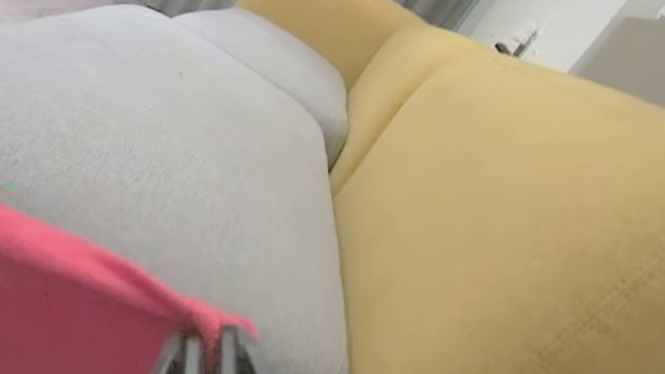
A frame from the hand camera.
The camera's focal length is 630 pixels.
Q: Tell me the distance between the camera and pixel x=36, y=146. Answer in mm. Digits only.
A: 528
Q: quick q: pixel x=517, y=47 farther from cam than pixel x=426, y=59?
A: Yep
Q: Estimate depth: pixel x=424, y=241. Answer in mm. Digits only.
A: 753
Q: checking depth order, pixel x=585, y=141 or pixel x=215, y=170 nearer the camera?
A: pixel x=585, y=141
Q: Work out how far pixel x=181, y=197 is from the camera's viewpoint. Answer in mm. Digits only.
A: 611
Q: I'm wondering how far pixel x=36, y=146 is from pixel x=517, y=47. Answer in mm. Digits only.
A: 1936
Q: Tell me the distance between pixel x=215, y=170 and pixel x=426, y=59. Answer in mm. Digits only.
A: 1005
